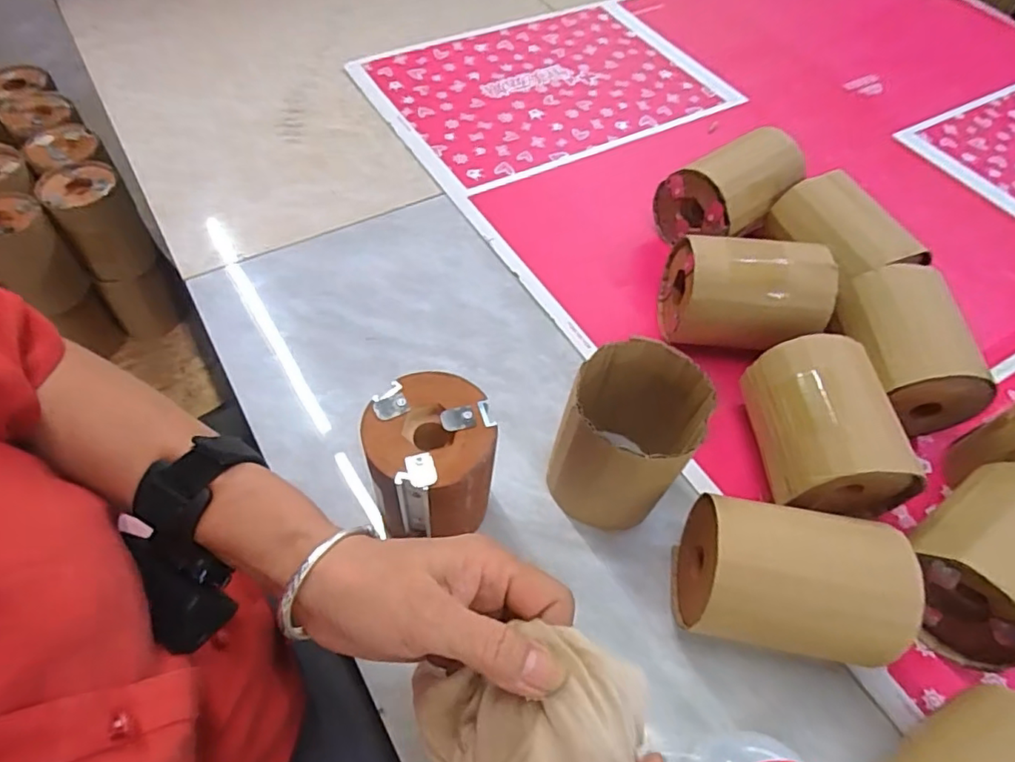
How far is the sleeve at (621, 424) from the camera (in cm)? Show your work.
Opposite edges: (665, 344), (592, 528)
Actual span ~ 13.3 cm
Span in the image = sqrt((665 - 592)**2 + (528 - 344)**2) = 198 px
Focal length ~ 580 px
Distance from the camera = focal length * actual span / span in the image = 580 * 13.3 / 198 = 39.0 cm
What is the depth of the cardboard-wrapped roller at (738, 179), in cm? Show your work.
Opposite edges: (656, 231), (802, 154)
Actual span ~ 15.7 cm
Span in the image = sqrt((802 - 656)**2 + (231 - 154)**2) = 165 px
Distance from the camera = focal length * actual span / span in the image = 580 * 15.7 / 165 = 55.2 cm
